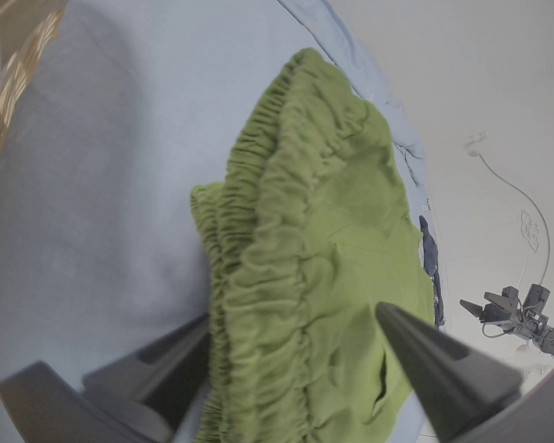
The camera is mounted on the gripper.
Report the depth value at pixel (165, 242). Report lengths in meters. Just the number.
0.076
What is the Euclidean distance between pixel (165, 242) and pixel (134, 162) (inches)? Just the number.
1.5
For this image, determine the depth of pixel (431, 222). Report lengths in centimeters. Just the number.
85.1
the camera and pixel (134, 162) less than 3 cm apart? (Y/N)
N.
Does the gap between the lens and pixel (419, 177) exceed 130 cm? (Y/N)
N.
